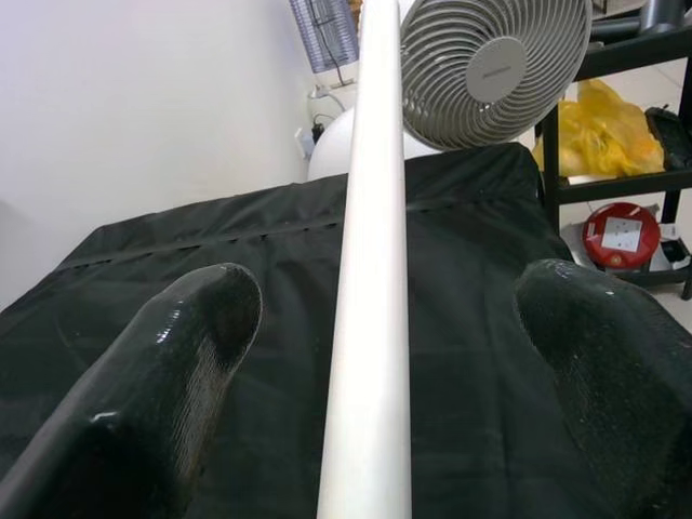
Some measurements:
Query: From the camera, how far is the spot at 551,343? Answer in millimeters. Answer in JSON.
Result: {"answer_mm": 89}
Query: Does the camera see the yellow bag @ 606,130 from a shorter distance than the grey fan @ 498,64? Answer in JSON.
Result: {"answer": false}
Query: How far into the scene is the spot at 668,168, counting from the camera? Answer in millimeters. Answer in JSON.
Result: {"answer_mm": 905}
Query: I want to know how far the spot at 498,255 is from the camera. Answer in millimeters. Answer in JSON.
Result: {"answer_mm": 361}
